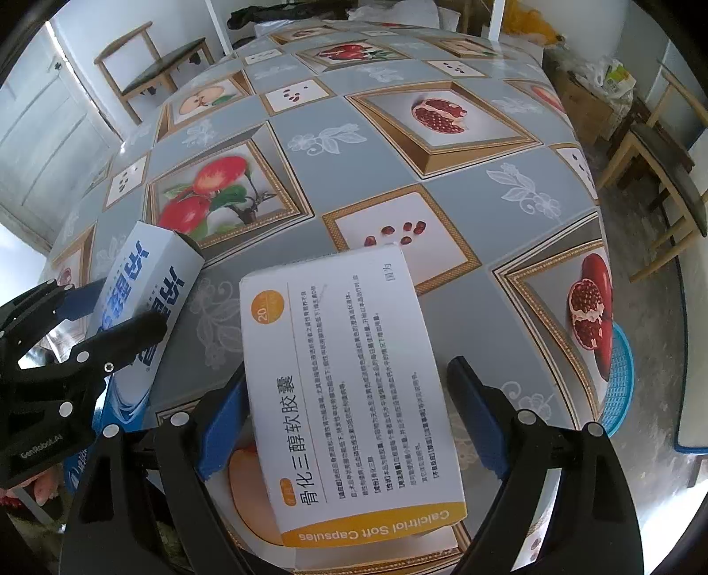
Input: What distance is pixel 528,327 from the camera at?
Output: approx. 4.7 inches
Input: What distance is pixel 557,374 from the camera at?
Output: approx. 4.2 inches
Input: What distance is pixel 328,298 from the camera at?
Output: approx. 4.1 inches
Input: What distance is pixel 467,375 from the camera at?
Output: approx. 3.8 inches
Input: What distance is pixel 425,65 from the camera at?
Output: approx. 9.6 inches
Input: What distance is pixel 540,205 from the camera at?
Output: approx. 5.8 inches
